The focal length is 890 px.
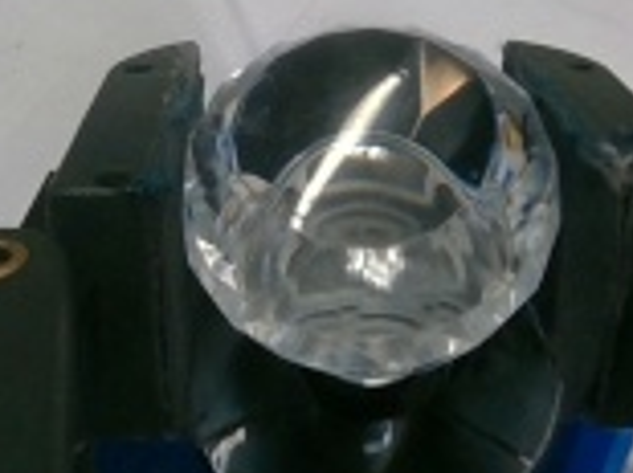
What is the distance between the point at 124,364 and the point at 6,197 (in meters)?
0.10

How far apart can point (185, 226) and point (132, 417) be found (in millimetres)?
20

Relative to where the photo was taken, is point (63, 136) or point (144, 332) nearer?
point (144, 332)

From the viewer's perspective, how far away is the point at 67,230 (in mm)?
80

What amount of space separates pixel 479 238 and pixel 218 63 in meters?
0.12

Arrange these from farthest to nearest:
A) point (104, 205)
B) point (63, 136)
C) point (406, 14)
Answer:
point (406, 14), point (63, 136), point (104, 205)

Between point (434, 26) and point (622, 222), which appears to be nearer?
point (622, 222)

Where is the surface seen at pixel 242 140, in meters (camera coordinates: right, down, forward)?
(-0.008, -0.010, 0.090)

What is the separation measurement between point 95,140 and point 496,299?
42 millimetres

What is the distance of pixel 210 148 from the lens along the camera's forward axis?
0.09 m

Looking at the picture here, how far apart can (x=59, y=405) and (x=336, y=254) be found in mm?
31

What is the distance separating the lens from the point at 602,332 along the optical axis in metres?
0.09

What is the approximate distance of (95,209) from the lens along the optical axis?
7.9 cm

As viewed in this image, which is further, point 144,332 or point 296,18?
point 296,18

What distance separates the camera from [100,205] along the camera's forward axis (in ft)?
0.26

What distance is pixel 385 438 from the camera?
0.10 m

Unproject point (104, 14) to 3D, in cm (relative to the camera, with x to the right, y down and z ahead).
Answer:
(-4.7, -5.0, 19.4)

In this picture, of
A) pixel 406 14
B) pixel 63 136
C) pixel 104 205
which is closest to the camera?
pixel 104 205

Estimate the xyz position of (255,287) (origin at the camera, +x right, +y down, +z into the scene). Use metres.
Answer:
(-0.006, 0.005, 0.085)

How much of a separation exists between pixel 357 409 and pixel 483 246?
1.13 inches

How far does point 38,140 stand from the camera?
177mm

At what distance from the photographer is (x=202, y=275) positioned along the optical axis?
8.8 cm

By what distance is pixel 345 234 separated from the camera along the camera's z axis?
84 mm
